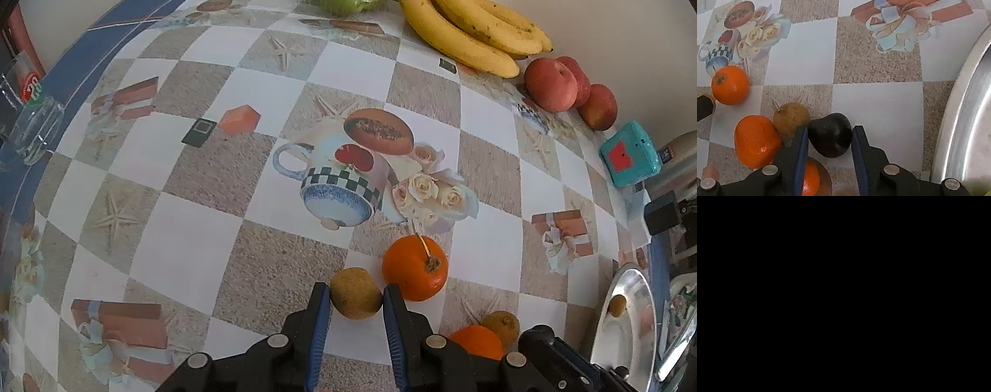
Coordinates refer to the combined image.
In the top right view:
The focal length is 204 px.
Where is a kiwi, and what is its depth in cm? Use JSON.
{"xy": [792, 119], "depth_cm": 13.4}
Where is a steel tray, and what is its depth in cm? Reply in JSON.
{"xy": [978, 64], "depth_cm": 9.2}
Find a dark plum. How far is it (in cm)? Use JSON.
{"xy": [830, 139], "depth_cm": 11.9}
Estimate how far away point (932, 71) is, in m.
0.131
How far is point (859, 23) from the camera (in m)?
0.164
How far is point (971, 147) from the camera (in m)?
0.104
